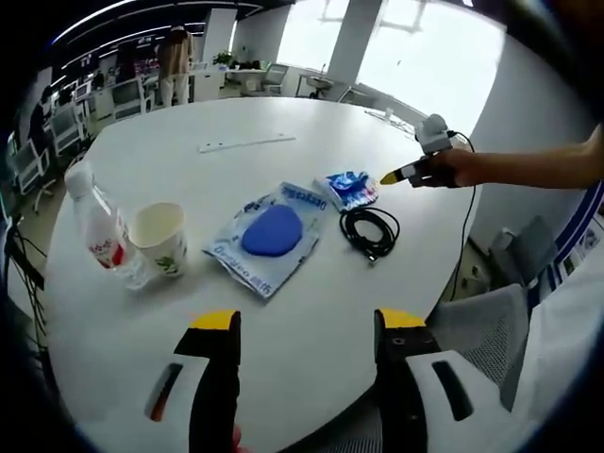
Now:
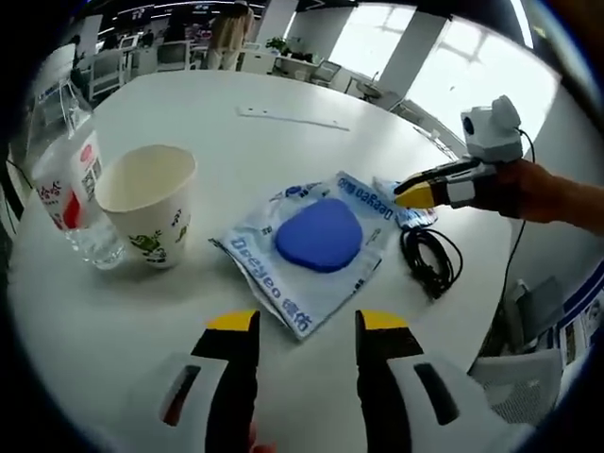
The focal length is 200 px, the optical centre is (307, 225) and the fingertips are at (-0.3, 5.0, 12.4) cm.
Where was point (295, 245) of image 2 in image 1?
[256, 243]
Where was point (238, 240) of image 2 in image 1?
[218, 247]
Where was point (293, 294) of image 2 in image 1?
[257, 273]
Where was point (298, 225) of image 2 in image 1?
[256, 229]
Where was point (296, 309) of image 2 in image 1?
[260, 281]
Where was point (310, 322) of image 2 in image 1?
[270, 288]
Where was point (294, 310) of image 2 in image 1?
[259, 282]
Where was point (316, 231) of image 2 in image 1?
[268, 231]
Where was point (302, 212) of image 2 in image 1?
[257, 220]
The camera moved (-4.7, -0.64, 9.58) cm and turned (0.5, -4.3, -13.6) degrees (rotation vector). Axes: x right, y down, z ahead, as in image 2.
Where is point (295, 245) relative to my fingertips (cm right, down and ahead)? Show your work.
Same point in image 1: (256, 243)
Lens distortion: too large to triangulate
Depth by eye ≈ 18.0 cm
Right of the camera = (x - centre x) · depth / focal length = (295 - 307) · 18.0 / 200 = -1.1 cm
Down from the camera = (y - centre y) · depth / focal length = (245 - 225) · 18.0 / 200 = 1.8 cm
From the fingertips = (right, down, depth) - fingertips = (-1.1, 1.8, 18.0) - (-0.3, 5.0, 12.4) = (-0.8, -3.2, 5.6) cm
Between the fingers? no
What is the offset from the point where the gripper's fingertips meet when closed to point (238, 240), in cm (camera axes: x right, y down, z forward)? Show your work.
Same point in image 1: (218, 247)
Lens distortion: small
With the camera's turn undone = (218, 247) rotated by (-0.5, 4.3, 13.6) degrees = (233, 229)
Parallax in y = 229 - 240 = -11 px
Pixels from centre = 229 - 225 = 4 px
Depth = (focal length · move down - pixels from centre · move ahead) / parallax = (200 · (-0.64) - 4 · 9.58) / (-11) = (-128 - 38.32) / (-11) = -166.32 / (-11) = 15.1 cm
Right of the camera ≈ -5.5 cm
Down from the camera ≈ 1.2 cm
From the fingertips = (right, down, depth) - fingertips = (-5.5, 1.2, 15.1) - (-0.3, 5.0, 12.4) = (-5.2, -3.8, 2.7) cm
Between the fingers? no
